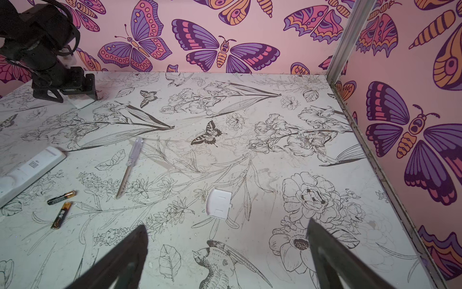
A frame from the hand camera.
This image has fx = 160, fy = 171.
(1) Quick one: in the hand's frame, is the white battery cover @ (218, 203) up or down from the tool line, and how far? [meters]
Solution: down: 0.148 m
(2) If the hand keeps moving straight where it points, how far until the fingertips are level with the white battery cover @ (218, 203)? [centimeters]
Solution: 16.0 cm
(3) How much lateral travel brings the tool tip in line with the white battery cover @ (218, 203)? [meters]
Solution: left: 0.013 m
